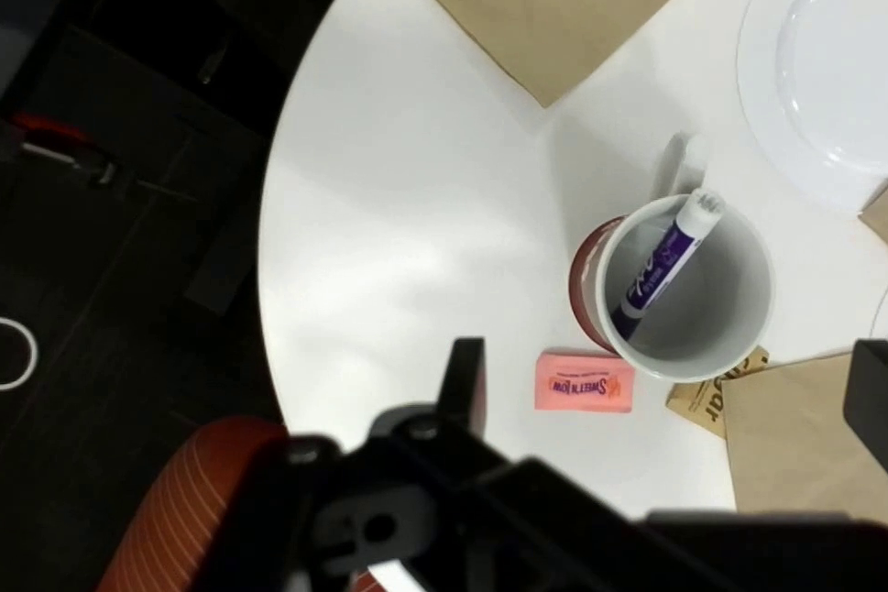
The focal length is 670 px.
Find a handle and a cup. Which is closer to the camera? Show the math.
Handle: pixel (694, 147), depth: about 34.2 cm
Cup: pixel (702, 325), depth: about 39.3 cm
Compare the depths: 34.2 < 39.3
Closer: handle
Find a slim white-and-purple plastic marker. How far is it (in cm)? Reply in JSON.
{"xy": [702, 211], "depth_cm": 31.9}
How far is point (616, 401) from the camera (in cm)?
42.6
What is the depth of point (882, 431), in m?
0.14
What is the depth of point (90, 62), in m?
1.09
